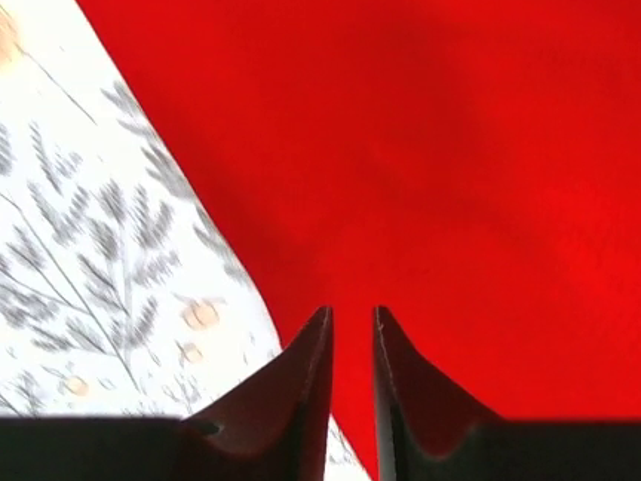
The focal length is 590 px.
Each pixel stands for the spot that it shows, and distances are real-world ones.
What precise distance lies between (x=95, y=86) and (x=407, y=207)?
0.110 meters

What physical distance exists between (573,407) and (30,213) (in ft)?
0.715

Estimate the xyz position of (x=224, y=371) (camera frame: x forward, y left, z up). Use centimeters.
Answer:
(23.5, 3.8, -5.3)

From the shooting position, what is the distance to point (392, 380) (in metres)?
0.093

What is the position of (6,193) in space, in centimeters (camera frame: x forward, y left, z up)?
(21.4, 11.2, 1.7)

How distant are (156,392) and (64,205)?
0.277 feet

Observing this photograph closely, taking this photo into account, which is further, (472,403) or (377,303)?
(377,303)

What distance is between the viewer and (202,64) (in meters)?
0.186

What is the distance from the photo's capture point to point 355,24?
17.6 centimetres

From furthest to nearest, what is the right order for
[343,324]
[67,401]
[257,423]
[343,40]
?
[67,401] > [343,324] > [343,40] > [257,423]

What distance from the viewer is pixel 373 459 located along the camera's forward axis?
0.246m

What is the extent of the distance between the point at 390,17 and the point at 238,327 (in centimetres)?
12.5

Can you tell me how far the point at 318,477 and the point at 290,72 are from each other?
125 mm

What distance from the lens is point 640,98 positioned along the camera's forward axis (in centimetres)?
17.5

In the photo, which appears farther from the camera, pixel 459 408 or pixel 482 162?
pixel 482 162

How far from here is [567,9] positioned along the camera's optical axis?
167mm

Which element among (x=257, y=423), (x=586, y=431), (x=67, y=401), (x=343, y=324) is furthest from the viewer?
(x=67, y=401)

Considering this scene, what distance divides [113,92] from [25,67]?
2.9 centimetres

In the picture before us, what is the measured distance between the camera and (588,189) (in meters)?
0.188

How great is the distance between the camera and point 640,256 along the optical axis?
0.195 metres

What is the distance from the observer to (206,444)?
4.1cm

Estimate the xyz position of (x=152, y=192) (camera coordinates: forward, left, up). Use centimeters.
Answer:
(20.7, 5.8, 1.7)

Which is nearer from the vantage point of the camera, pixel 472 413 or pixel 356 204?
pixel 472 413
